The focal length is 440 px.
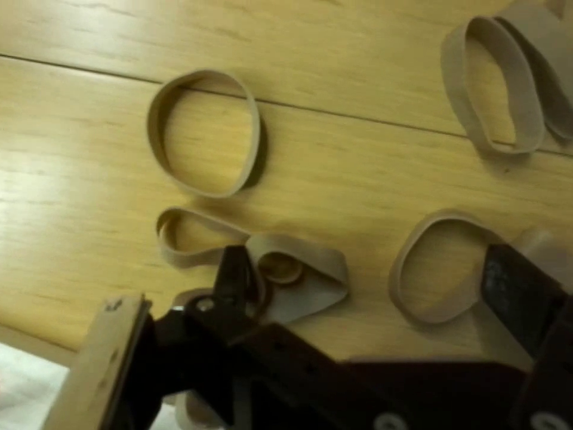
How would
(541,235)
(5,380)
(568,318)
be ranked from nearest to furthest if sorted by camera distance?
(568,318), (5,380), (541,235)

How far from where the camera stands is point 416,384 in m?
0.087

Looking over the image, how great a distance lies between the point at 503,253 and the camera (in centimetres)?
14.9

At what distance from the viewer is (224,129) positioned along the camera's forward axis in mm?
158

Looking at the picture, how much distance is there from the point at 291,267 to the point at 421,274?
0.175 feet

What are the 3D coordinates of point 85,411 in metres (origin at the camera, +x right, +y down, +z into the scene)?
(-0.035, 0.034, 0.077)

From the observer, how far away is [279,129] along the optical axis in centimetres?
16.0

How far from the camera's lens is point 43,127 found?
151 mm

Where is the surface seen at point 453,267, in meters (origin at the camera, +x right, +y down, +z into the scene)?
(0.067, 0.021, 0.175)

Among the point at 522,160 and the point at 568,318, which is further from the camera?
the point at 522,160

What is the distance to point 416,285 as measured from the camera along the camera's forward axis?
17.5 centimetres

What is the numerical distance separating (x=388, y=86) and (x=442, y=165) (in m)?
0.037

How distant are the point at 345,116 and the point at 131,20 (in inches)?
3.21

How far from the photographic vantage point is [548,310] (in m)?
0.120

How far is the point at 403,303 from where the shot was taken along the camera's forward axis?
16.9cm

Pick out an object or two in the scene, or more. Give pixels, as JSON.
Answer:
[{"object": "folded band", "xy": [317, 300]}, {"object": "looped band", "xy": [449, 306]}]

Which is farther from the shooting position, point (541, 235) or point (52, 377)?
point (541, 235)

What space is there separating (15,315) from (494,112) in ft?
0.635
